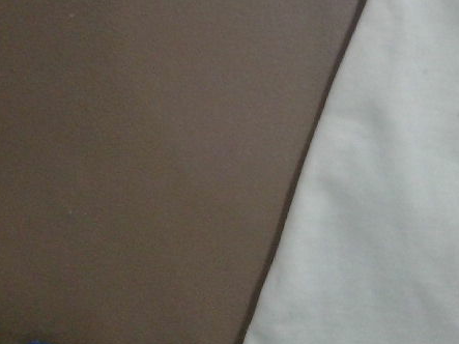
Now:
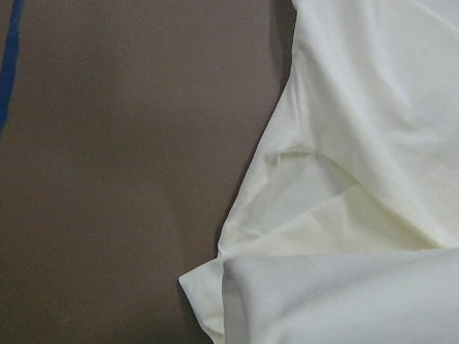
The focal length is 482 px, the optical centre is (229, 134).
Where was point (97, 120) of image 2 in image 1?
out of view
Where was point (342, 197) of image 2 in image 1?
out of view
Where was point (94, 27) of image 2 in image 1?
out of view
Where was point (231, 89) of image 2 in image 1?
out of view
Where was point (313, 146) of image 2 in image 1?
out of view
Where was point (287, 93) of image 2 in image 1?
out of view
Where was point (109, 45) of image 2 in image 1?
out of view
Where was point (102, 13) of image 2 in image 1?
out of view
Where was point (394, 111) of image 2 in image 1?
out of view
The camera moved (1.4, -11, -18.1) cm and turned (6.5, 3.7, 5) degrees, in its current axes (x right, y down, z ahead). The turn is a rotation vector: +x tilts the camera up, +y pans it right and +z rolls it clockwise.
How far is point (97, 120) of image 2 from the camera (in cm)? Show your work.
Match in image 1: out of view, so can't triangulate
Depth by eye ≈ 33.1 cm
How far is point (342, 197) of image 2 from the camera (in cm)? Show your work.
Match in image 1: out of view, so can't triangulate
Depth by eye ≈ 33.4 cm
